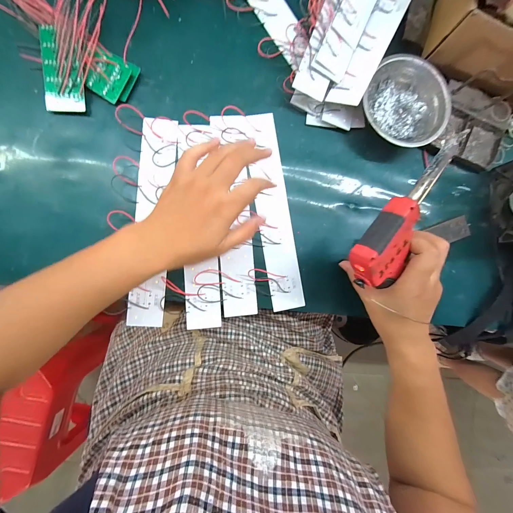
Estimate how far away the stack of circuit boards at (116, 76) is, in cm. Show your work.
Edge pixels: (90, 68), (132, 89)
Real size ≈ 6.1 cm
Size in pixels = √((132 − 90)² + (89 − 68)²) = 47 px
Focal length ≈ 250 px
Depth = focal length × real size ÷ size in pixels = 250 × 6.1 ÷ 47 = 32.4 cm
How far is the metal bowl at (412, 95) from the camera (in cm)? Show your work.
Edge pixels: (406, 54), (406, 147)
Real size ≈ 13.4 cm
Size in pixels = 147 − 54 = 93 px
Depth = focal length × real size ÷ size in pixels = 250 × 13.4 ÷ 93 = 36.0 cm
